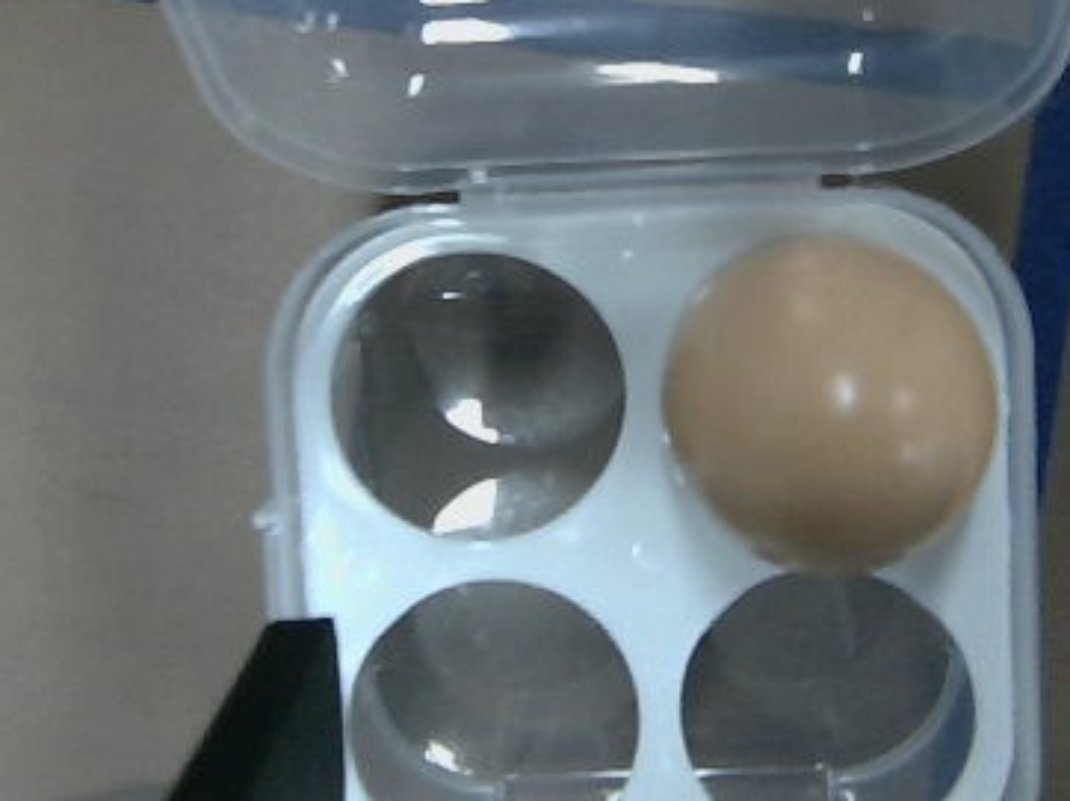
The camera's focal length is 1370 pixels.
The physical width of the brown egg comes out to 3.9 centimeters.
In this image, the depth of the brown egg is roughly 16.0 centimeters.
